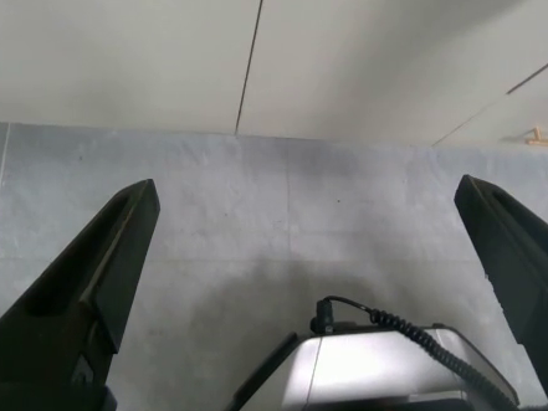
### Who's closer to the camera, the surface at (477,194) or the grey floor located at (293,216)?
The surface at (477,194).

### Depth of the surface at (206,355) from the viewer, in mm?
Approx. 723 mm.

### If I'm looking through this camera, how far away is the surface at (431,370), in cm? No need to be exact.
Approx. 57 cm.

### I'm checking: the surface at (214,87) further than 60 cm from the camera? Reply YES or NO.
NO.

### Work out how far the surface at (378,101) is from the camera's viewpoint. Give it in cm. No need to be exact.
Approx. 53 cm.

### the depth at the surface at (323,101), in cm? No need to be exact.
Approx. 52 cm.

